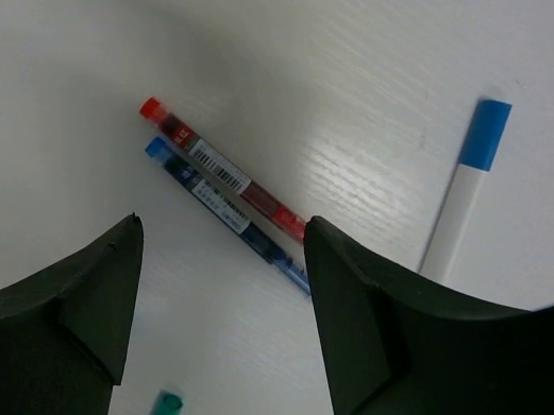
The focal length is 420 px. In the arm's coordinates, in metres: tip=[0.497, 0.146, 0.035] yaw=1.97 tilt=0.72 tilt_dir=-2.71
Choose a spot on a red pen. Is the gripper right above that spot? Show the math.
Red pen: at (153, 111)
Spot straight below the gripper: (227, 199)
Gap right in the image ≈ -0.032 m
Gap up in the image ≈ 0.040 m
Image right, in the arm's axes = (cos(yaw), sin(yaw)) = (cos(1.97), sin(1.97)) = (-0.389, 0.921)
Image up, in the arm's axes = (-sin(yaw), cos(yaw)) = (-0.921, -0.389)
Move = gap right × image right + gap up × image up = -0.032 × (-0.389, 0.921) + 0.040 × (-0.921, -0.389) = (-0.024, -0.045) m
Goal = tip + move = (0.497, 0.146) + (-0.024, -0.045) = (0.473, 0.101) m
Length of the move = √((-0.024)² + (-0.045)²) = 0.051 m
Lined up (within 0.02 m)? 0.051 ≥ 0.02, so no
